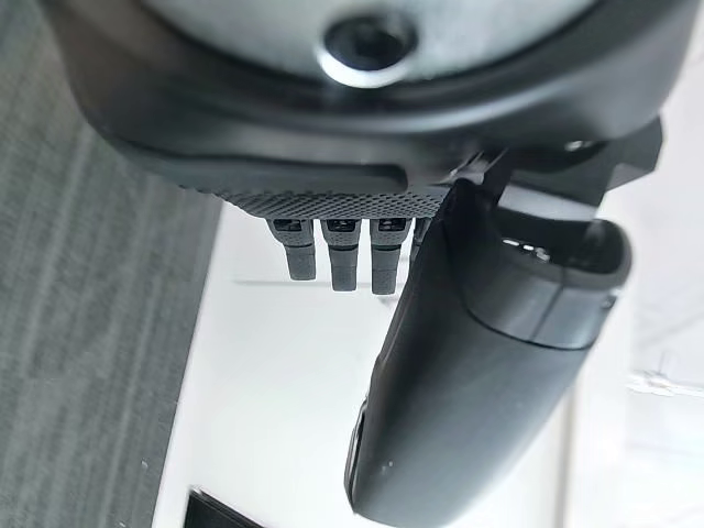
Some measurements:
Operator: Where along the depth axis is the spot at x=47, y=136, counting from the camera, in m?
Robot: Around 0.51 m
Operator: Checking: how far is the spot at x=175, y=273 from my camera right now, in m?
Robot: Around 0.70 m
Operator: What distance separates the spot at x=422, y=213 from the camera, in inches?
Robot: Around 4 in
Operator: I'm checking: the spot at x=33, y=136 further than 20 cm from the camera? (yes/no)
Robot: Yes
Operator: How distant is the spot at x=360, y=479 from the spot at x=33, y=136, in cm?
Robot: Around 70 cm
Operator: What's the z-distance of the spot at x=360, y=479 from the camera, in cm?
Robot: Around 8 cm
